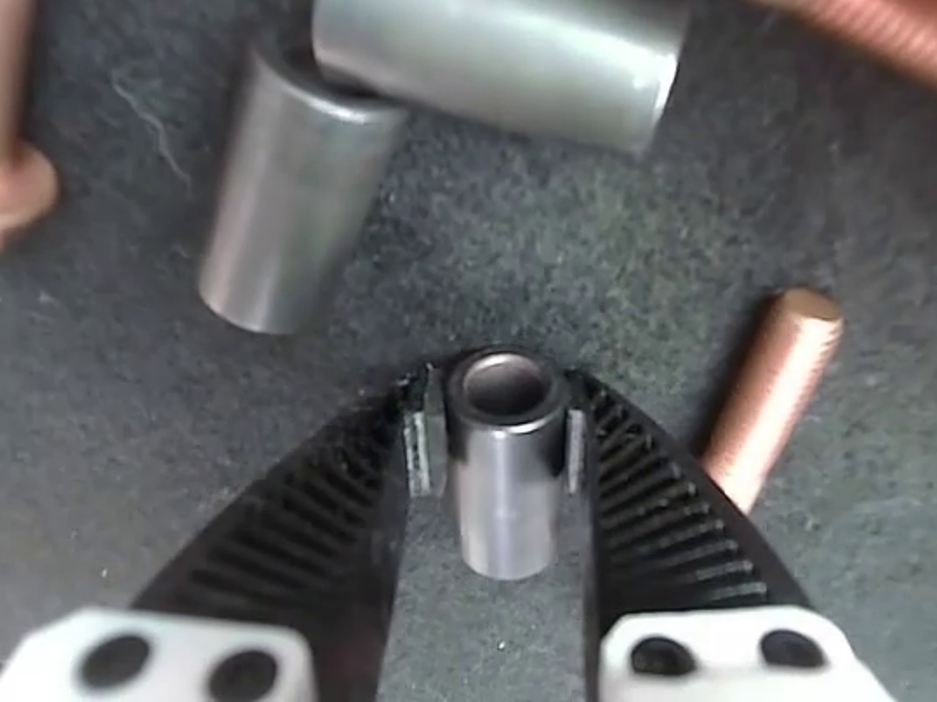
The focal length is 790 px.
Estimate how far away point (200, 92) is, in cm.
10.9
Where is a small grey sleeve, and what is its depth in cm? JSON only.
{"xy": [498, 468], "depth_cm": 11.8}
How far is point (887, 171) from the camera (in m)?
0.104
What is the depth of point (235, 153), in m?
0.103
